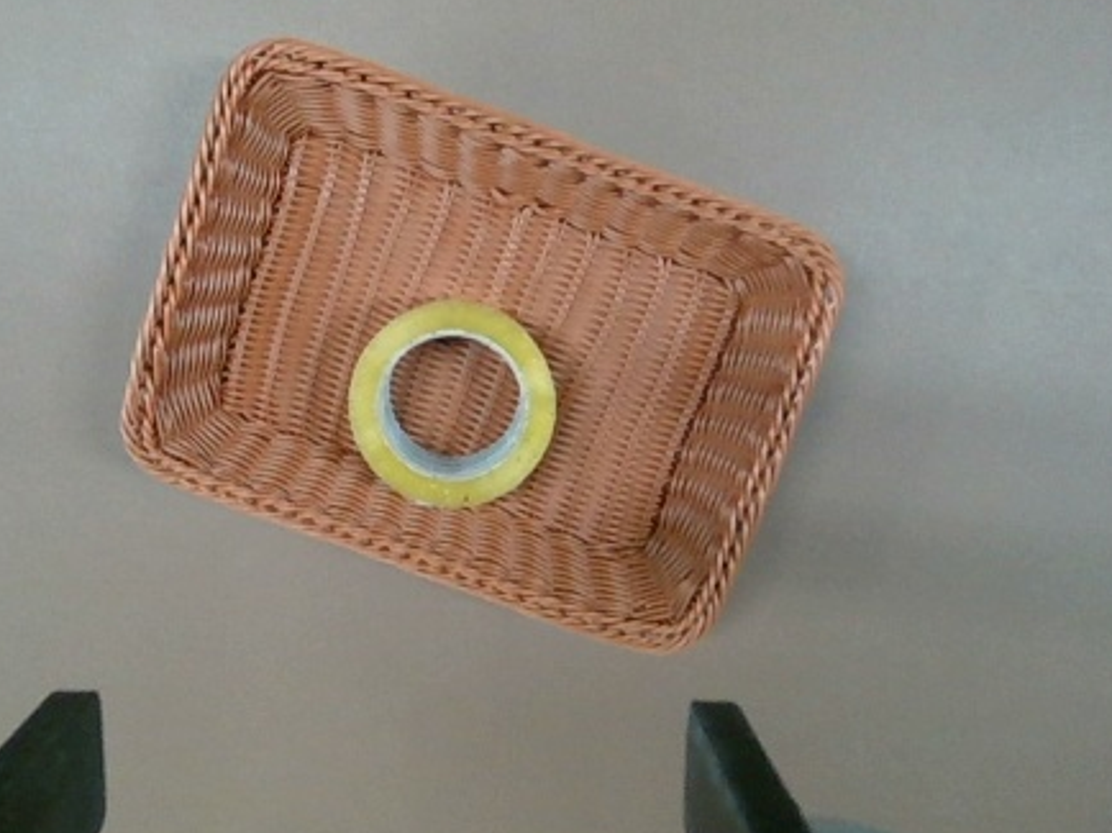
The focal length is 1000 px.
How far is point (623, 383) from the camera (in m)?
0.59
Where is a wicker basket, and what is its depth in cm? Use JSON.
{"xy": [357, 196], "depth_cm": 57.6}
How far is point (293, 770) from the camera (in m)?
0.63
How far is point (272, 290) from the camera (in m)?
0.58
